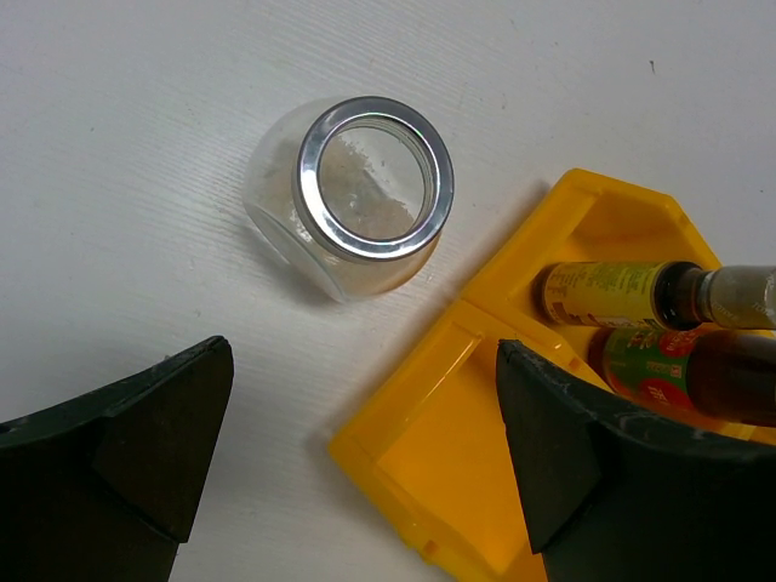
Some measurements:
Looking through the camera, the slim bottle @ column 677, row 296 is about 23.2 centimeters away.
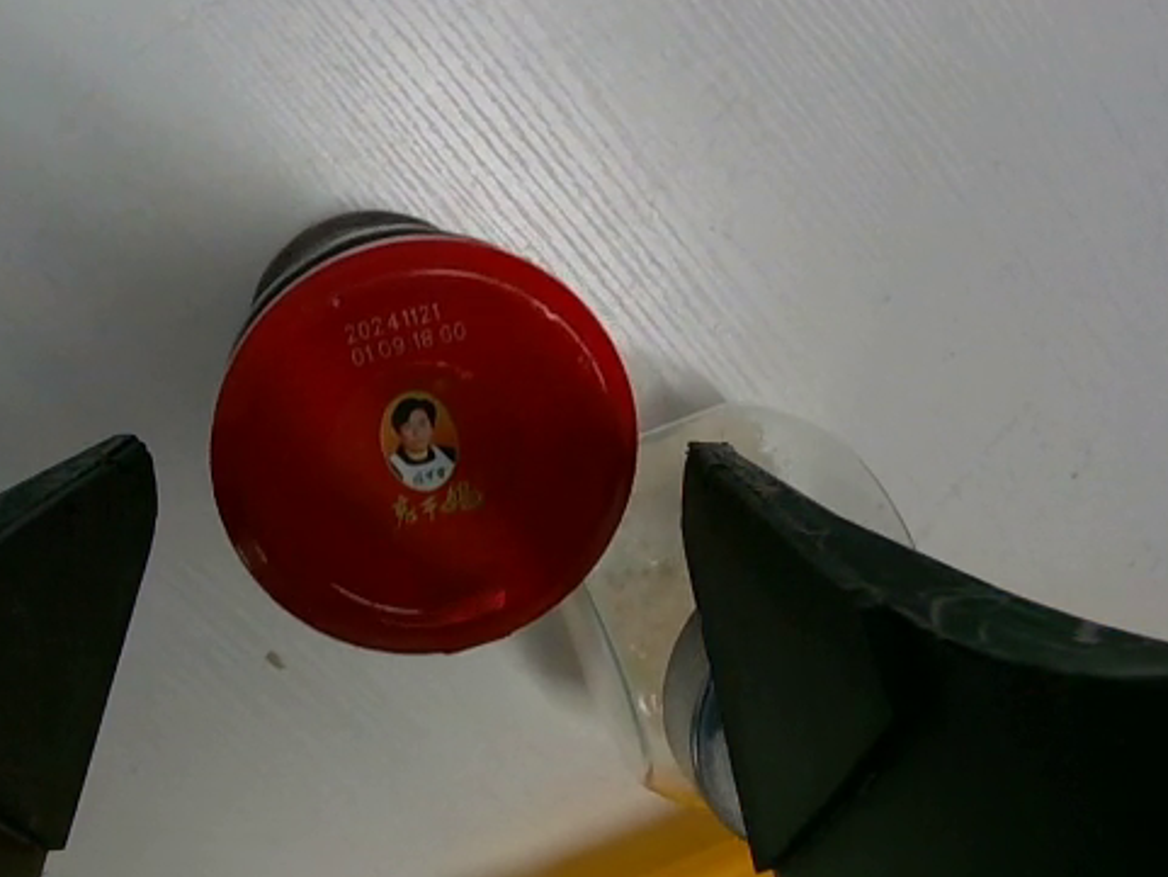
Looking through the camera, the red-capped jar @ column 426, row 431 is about 14.3 centimeters away.
